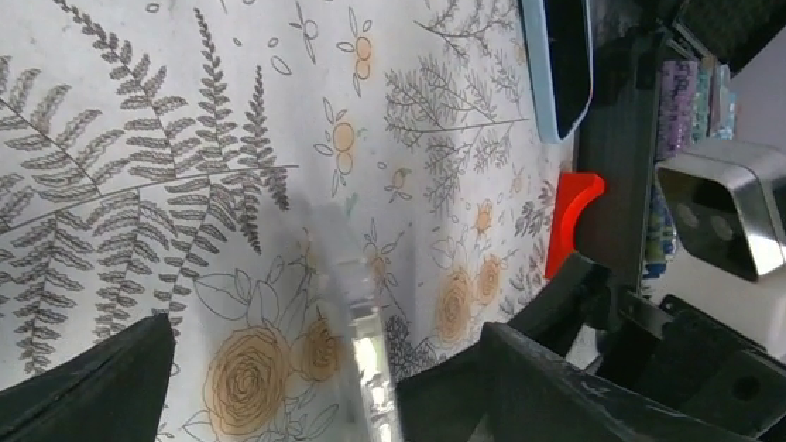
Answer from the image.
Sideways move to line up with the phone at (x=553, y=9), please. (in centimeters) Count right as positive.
+13.1

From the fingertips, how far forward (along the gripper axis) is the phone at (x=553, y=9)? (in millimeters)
252

